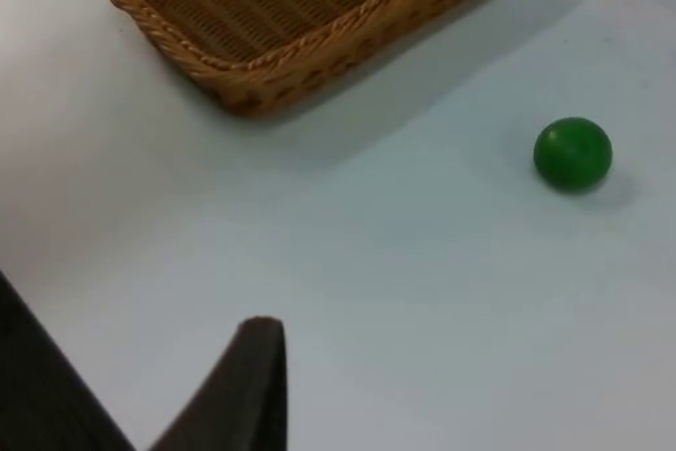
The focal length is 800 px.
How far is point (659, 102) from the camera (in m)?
0.540
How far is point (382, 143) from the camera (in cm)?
52.5
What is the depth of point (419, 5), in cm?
56.4
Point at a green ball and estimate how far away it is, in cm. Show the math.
Pixel: (572, 157)
Edges: (573, 118), (573, 190)
Size in the image = 190 − 118 = 72 px
Actual size ≈ 4.3 cm
Depth = focal length × actual size / size in the image = 800 × 4.3 / 72 = 47.8 cm
